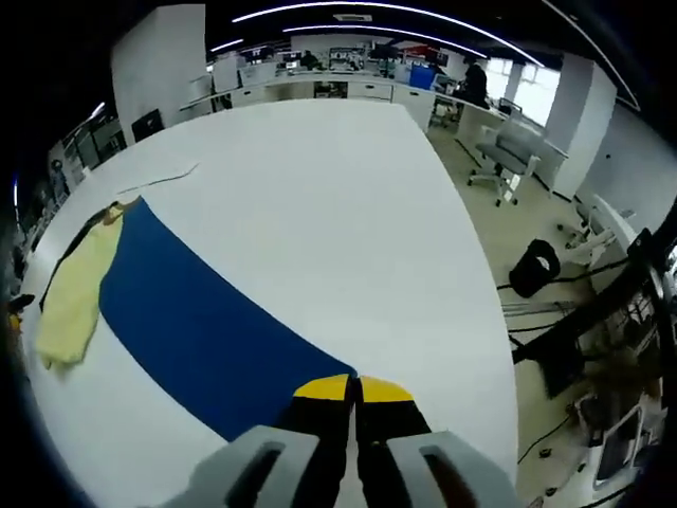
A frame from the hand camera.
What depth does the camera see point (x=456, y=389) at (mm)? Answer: Approx. 124 mm
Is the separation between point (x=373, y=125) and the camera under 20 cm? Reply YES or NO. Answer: NO
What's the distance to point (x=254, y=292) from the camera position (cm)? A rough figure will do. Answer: Approx. 16 cm
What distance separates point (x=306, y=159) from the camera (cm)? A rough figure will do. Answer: Approx. 30 cm
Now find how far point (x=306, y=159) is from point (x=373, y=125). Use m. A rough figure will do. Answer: Approx. 0.25 m
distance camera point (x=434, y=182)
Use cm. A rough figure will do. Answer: Approx. 28 cm
